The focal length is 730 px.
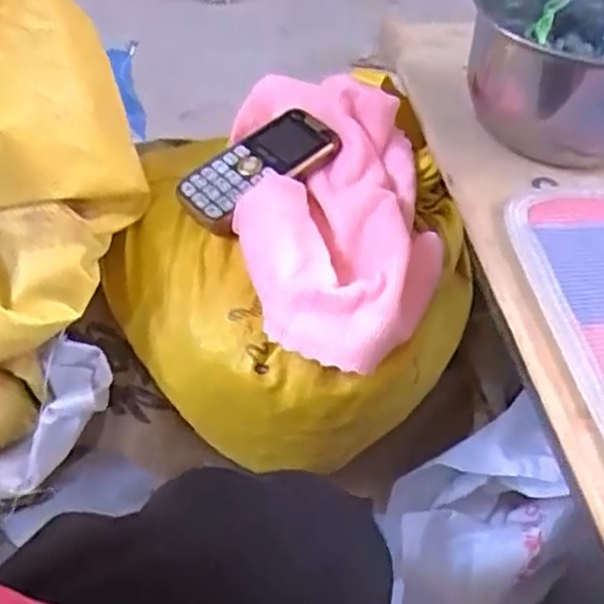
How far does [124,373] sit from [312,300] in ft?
0.627

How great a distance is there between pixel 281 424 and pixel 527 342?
0.190 meters

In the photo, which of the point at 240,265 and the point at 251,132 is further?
the point at 251,132

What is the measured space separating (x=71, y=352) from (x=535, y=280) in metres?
0.355

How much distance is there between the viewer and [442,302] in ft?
1.766

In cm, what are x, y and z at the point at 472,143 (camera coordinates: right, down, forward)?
(13.8, -12.8, 58.8)

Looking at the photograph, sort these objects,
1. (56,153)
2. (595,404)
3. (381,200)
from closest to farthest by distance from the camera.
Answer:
(595,404), (56,153), (381,200)

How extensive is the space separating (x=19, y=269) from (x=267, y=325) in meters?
0.170

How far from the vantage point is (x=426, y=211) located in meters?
0.610

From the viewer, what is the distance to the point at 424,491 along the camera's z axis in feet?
2.021

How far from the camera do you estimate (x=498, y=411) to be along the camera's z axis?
598 millimetres

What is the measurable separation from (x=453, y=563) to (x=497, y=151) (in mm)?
334

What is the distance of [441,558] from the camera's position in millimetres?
600

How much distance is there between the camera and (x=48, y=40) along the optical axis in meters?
0.482

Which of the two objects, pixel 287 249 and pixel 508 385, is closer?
pixel 287 249

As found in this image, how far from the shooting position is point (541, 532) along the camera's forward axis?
580 mm

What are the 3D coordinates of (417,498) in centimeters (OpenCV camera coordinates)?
(9.8, 16.7, 61.9)

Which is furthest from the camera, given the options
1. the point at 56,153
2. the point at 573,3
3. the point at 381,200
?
the point at 573,3

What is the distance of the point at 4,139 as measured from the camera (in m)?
0.465

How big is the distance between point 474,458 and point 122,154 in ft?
1.156

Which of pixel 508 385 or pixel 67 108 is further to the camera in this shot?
pixel 508 385

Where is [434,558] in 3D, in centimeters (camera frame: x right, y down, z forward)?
(10.9, 21.2, 60.1)

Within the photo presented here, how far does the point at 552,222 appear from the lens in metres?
0.472
